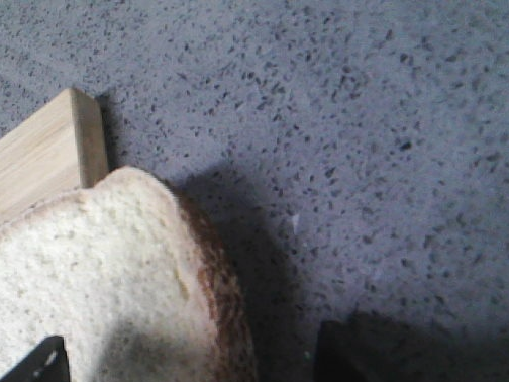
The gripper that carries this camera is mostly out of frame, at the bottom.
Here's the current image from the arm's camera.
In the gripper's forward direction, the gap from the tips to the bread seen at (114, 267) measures 2.8 centimetres.
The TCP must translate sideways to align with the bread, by 2.3 centimetres left.
